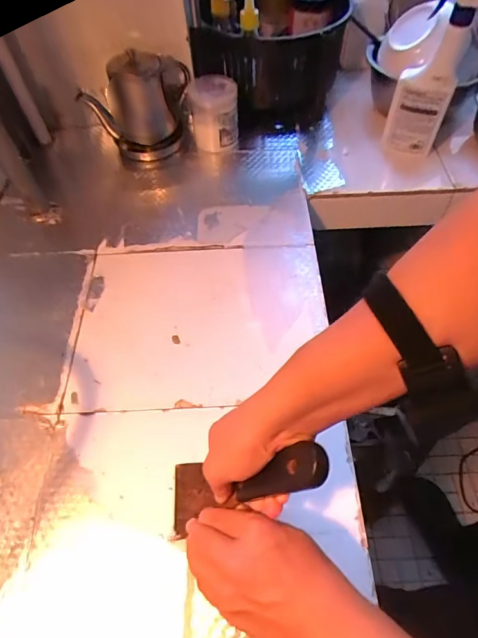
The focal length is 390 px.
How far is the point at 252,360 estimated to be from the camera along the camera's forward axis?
484mm

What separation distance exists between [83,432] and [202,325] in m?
0.190

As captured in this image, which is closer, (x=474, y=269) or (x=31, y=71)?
(x=474, y=269)

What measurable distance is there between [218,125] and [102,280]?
0.344 m

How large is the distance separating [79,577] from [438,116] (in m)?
0.812

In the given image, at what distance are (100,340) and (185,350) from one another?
111 millimetres

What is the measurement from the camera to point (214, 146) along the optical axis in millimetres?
704

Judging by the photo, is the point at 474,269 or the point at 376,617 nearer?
the point at 474,269

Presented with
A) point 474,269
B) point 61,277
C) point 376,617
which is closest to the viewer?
point 474,269

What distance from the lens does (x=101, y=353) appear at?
0.489m

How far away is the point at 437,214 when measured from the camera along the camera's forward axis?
0.696m

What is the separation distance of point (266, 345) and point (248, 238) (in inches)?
7.49

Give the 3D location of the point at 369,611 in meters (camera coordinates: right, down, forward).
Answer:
(0.088, 0.197, 0.254)

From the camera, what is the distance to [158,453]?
0.423 meters

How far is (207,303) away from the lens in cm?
53.7

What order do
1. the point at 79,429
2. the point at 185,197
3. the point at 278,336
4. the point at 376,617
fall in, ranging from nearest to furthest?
the point at 376,617 → the point at 79,429 → the point at 278,336 → the point at 185,197

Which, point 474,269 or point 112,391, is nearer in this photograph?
point 474,269

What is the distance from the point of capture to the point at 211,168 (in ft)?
2.292

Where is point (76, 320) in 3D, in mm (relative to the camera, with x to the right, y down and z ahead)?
(-216, 3, 522)

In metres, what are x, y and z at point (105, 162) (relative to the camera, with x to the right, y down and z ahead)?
(-0.249, -0.290, 0.734)

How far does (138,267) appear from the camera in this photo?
57.8cm

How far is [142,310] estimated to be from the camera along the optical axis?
0.528 meters

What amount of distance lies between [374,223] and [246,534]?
0.589 meters
